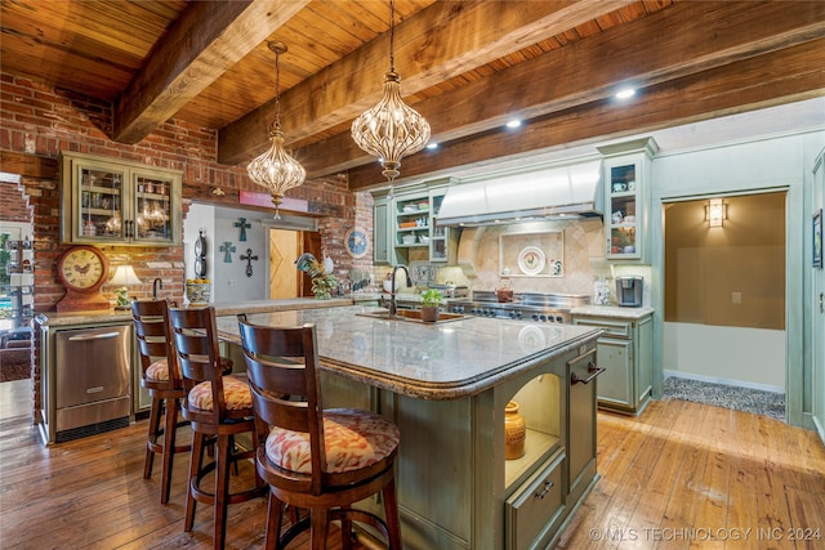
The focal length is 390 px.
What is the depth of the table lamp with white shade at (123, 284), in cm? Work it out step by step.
Edges: (134, 269), (115, 301)
Real size ≈ 32.2 cm
Size in the image = √((134 − 115)² + (301 − 269)²) = 37 px
Depth = focal length × real size / size in the image = 390 × 32.2 / 37 = 339.4 cm
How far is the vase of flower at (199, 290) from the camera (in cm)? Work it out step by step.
Edges: (198, 278), (198, 305)
Real size ≈ 26.3 cm
Size in the image = 305 − 278 = 27 px
Depth = focal length × real size / size in the image = 390 × 26.3 / 27 = 379.9 cm
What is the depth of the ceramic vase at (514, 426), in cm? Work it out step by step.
Edges: (515, 401), (515, 460)
Real size ≈ 26.0 cm
Size in the image = 460 − 401 = 59 px
Depth = focal length × real size / size in the image = 390 × 26.0 / 59 = 171.9 cm
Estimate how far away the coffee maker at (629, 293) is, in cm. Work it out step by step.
Edges: (630, 276), (630, 307)
Real size ≈ 31.0 cm
Size in the image = 307 − 276 = 31 px
Depth = focal length × real size / size in the image = 390 × 31.0 / 31 = 390.0 cm
